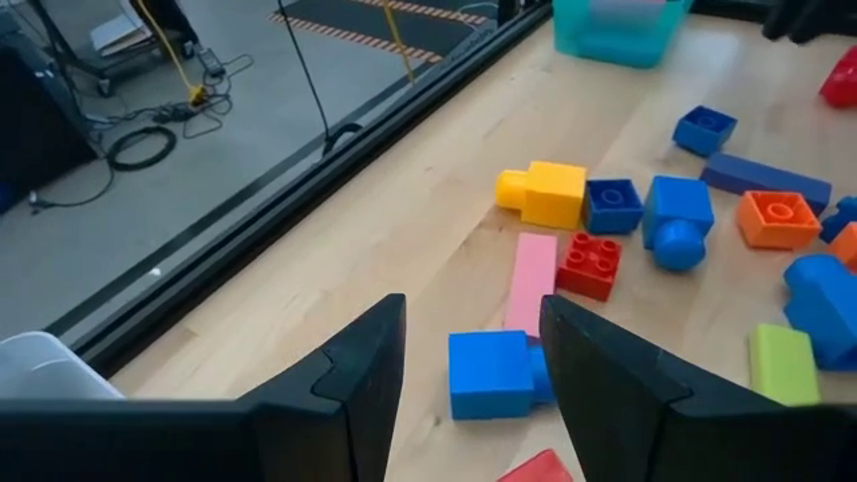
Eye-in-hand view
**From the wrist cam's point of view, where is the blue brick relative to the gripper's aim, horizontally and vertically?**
right by 1.6 cm and down by 6.7 cm

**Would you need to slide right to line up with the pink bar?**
yes

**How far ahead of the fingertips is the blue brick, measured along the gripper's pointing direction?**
6.9 cm

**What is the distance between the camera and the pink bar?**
25.3 cm

